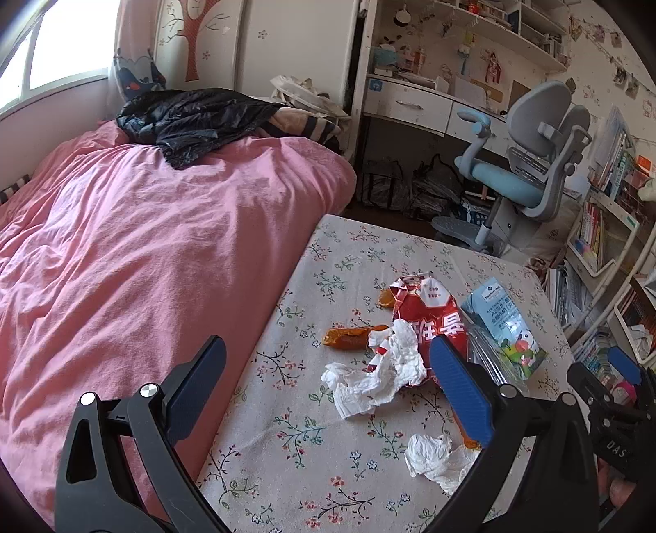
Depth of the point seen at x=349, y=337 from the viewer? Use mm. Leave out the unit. 260
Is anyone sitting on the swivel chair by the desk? No, it is empty.
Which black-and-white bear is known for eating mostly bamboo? The giant panda
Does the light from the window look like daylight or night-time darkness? Bright daylight
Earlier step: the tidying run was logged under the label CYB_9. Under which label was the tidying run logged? CYB_9
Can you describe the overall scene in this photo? A gripper reaches toward a table covered with floral cloth, where wrappers and crumpled tissues are piled. A bed with pink covers stands to the left, and a desk, a swivel chair and crowded shelves fill the rest of the room.
